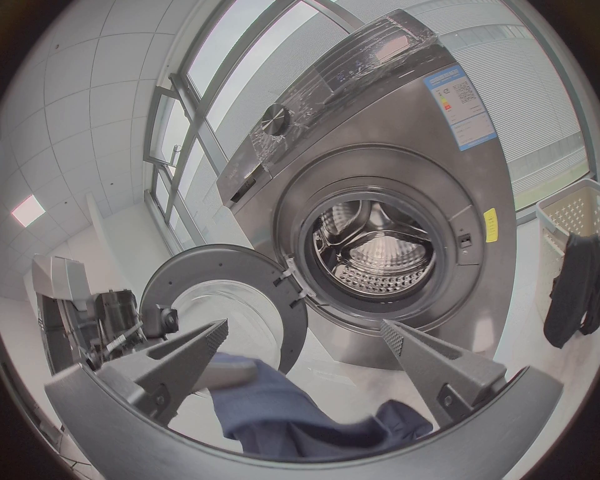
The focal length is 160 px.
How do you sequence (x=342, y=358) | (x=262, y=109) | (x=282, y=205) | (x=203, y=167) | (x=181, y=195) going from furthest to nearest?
(x=181, y=195) → (x=203, y=167) → (x=262, y=109) → (x=342, y=358) → (x=282, y=205)

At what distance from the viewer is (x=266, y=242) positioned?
1.448 ft

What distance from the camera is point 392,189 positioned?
22.9 cm

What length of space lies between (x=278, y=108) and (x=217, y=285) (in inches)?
15.02

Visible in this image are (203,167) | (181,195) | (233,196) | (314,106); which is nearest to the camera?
(314,106)

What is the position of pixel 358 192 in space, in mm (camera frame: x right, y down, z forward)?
(96, -77, 255)

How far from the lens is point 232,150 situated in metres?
1.333

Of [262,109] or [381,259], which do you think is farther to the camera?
[262,109]

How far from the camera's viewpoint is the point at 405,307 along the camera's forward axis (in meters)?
0.309

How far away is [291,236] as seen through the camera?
0.390 meters

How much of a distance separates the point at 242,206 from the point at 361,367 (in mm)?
712

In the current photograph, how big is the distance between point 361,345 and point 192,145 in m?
2.388

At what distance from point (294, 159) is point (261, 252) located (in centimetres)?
28.9

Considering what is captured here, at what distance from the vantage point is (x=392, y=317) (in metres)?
0.329

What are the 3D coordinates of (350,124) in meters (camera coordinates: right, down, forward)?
(0.074, -0.172, 0.206)

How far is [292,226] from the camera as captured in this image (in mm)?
373

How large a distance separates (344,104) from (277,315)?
0.463 meters

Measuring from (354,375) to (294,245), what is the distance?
0.564 metres

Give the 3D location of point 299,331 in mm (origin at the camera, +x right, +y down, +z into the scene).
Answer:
(-3, 254, 414)

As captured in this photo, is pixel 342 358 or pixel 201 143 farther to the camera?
pixel 201 143

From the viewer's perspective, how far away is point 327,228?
2.251ft

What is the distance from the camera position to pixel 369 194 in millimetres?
246

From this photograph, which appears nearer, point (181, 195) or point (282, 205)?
point (282, 205)
